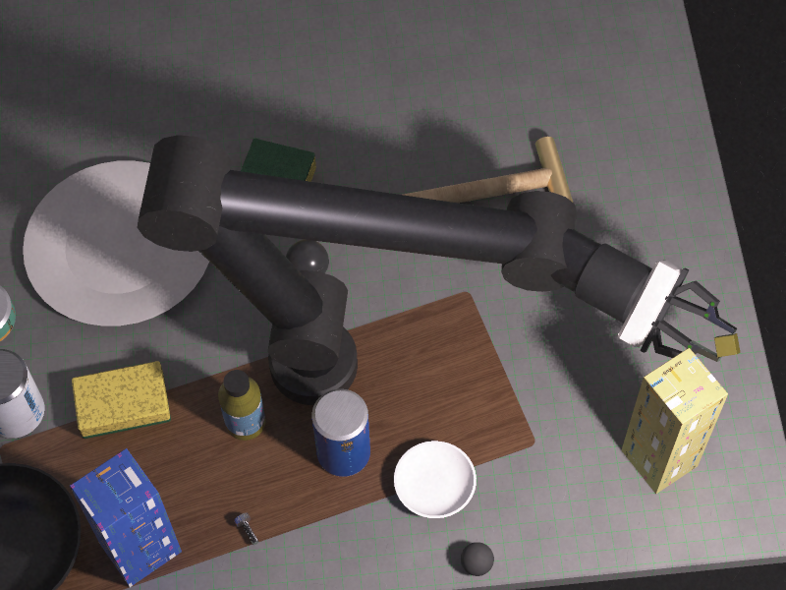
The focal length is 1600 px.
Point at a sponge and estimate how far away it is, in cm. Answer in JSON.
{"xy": [279, 160], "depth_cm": 213.6}
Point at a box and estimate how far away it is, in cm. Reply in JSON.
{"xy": [127, 516], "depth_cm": 174.0}
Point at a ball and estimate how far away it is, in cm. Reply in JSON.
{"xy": [308, 256], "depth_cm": 204.6}
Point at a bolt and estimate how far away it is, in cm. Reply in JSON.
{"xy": [247, 527], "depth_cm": 192.0}
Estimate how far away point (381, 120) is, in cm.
220.9
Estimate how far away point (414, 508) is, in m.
1.924
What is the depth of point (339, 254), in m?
2.110
